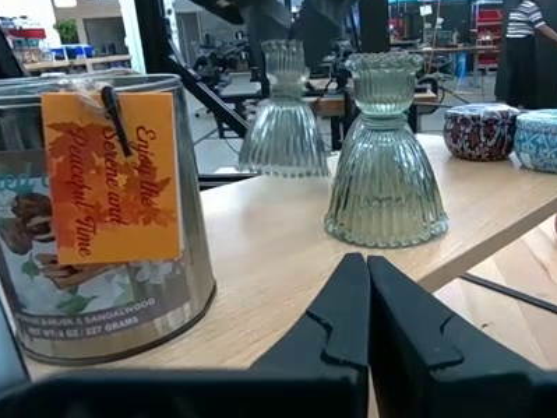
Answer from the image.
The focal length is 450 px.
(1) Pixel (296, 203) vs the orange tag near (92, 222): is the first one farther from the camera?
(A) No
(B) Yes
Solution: (B) Yes
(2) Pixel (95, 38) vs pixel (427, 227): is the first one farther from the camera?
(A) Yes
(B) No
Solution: (A) Yes
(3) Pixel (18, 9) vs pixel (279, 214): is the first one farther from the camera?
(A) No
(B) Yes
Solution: (B) Yes
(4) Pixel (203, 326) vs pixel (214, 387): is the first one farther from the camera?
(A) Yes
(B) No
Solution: (A) Yes
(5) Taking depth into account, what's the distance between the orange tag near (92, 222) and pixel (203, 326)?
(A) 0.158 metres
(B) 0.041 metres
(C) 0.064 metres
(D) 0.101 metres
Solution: (C) 0.064 metres
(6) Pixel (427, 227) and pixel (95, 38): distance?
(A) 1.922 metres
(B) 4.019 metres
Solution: (B) 4.019 metres
